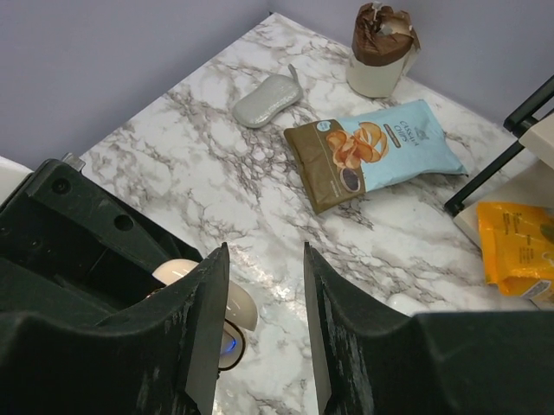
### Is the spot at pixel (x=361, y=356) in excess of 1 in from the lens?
Yes

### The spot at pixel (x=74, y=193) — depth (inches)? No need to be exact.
7 in

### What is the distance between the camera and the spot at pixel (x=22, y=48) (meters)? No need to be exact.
0.56 m

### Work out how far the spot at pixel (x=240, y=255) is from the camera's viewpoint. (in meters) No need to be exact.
0.57 m

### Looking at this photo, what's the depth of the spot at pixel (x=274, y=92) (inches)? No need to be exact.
28 in

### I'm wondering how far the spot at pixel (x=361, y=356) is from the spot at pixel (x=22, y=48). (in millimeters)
728 mm

